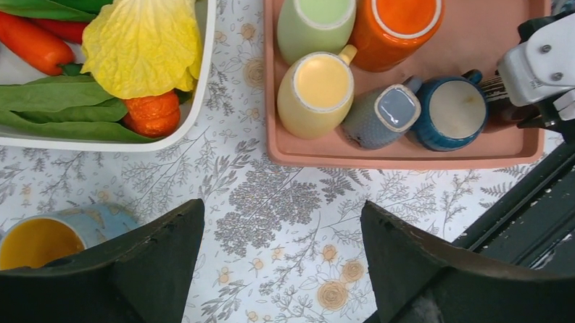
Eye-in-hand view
The Euclidean distance from the gripper fingertips to the orange mug near <399, 16> is 25.7 centimetres.
The straight-line distance between the gripper tips and the tray near <485, 16> is 41.5 centimetres.
